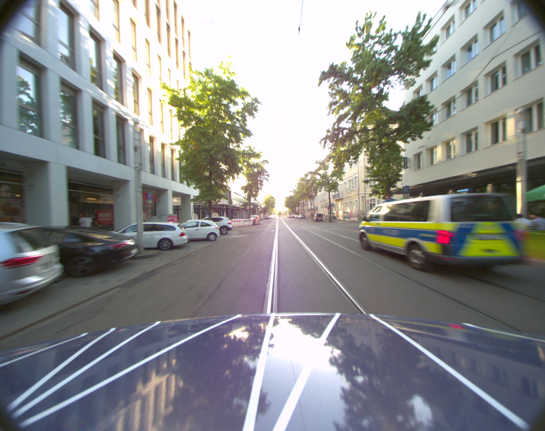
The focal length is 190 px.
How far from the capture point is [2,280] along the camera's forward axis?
130 inches

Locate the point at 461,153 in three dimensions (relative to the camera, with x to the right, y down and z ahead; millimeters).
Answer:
(14014, -4787, 14239)

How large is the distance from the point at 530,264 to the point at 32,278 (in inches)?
376

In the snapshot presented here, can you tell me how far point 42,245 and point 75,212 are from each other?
10414 mm

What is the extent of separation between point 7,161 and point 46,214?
208cm

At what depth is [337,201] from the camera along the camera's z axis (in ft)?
146

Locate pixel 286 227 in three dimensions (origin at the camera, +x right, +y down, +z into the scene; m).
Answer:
(1.69, 1.29, 25.47)

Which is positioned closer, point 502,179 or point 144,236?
point 144,236

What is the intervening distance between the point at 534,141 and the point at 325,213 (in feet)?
141

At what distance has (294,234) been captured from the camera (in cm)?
1570

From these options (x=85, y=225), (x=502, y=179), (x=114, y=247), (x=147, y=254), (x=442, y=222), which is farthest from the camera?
(x=502, y=179)

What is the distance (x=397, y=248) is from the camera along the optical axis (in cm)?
572

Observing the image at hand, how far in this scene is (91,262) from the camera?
17.8 ft

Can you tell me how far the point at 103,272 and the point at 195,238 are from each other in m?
7.01

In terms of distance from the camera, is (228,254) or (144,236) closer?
(228,254)

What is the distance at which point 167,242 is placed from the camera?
10122mm

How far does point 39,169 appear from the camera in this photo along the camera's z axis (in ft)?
24.3

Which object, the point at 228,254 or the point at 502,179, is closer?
the point at 228,254

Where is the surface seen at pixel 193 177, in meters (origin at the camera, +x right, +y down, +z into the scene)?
(-5.90, -2.96, 14.13)

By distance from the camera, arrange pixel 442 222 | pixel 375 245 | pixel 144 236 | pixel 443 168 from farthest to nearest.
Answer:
pixel 443 168, pixel 144 236, pixel 375 245, pixel 442 222

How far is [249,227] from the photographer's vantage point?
89.3 feet

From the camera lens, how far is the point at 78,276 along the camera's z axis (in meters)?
5.39

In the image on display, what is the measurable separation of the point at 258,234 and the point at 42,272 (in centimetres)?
1348
